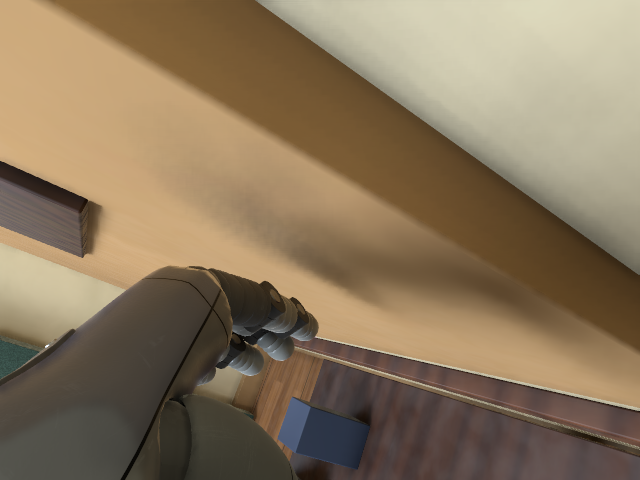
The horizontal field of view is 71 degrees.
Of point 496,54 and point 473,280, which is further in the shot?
point 473,280

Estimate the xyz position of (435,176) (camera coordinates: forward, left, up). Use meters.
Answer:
(0.132, -0.034, 0.019)

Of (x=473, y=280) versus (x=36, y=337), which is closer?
(x=473, y=280)

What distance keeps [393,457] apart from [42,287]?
8.406 ft

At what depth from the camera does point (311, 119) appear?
0.11 metres

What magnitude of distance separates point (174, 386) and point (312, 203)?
6.9 cm

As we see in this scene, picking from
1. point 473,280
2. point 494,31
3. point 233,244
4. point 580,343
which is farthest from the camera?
point 233,244

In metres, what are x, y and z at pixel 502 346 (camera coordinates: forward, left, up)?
(0.253, -0.104, -0.061)

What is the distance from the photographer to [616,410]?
31.0cm

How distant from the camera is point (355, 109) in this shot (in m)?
0.12

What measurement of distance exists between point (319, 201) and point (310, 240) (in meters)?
0.05

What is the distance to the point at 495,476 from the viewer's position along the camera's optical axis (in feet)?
1.68

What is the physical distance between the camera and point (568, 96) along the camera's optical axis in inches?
4.09

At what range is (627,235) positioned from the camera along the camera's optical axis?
0.15m

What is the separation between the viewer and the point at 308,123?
113 mm

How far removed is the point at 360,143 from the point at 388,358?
46.0 cm

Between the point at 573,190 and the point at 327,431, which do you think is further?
the point at 327,431

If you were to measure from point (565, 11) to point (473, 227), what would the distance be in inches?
2.60

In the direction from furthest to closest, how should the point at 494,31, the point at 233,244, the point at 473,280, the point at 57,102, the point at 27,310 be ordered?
the point at 27,310
the point at 233,244
the point at 473,280
the point at 57,102
the point at 494,31

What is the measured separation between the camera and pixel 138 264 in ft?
1.89

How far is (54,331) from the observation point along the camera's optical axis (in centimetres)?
257.4

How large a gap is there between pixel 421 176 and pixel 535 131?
0.03m

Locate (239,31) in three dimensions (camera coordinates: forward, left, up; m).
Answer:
(0.107, 0.019, 0.050)
